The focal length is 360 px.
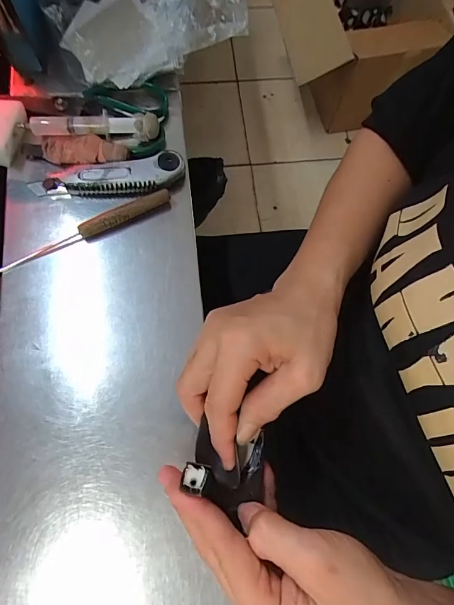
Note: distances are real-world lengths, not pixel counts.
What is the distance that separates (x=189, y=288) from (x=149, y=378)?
0.098 metres

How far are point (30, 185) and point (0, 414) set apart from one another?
240 millimetres

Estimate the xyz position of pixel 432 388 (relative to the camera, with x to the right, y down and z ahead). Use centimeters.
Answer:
(11.3, 4.7, 20.0)

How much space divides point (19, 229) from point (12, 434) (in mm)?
208

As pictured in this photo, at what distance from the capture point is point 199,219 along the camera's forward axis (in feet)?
2.917

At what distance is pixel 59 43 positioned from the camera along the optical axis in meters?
0.438

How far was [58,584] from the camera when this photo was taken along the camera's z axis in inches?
11.52

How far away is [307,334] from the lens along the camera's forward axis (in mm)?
220

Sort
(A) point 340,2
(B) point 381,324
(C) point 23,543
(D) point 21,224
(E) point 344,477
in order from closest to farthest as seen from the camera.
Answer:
(B) point 381,324, (C) point 23,543, (E) point 344,477, (D) point 21,224, (A) point 340,2

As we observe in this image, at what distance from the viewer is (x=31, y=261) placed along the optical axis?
373 millimetres

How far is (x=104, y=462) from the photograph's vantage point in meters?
0.322

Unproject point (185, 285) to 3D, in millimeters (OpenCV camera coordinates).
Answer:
(-43, -18, 374)

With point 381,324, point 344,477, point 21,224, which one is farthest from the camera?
point 21,224

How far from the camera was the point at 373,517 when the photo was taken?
0.334 meters

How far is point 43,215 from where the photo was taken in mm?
394

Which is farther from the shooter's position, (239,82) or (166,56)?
(239,82)

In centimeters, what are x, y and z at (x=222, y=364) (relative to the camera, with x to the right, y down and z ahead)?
(-0.3, 3.7, 21.4)

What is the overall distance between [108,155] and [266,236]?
256 millimetres

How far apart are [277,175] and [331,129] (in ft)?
0.864

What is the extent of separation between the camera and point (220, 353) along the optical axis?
0.708 feet

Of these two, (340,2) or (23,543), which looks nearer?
(23,543)

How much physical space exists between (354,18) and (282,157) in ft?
2.142

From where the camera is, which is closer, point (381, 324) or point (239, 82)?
point (381, 324)
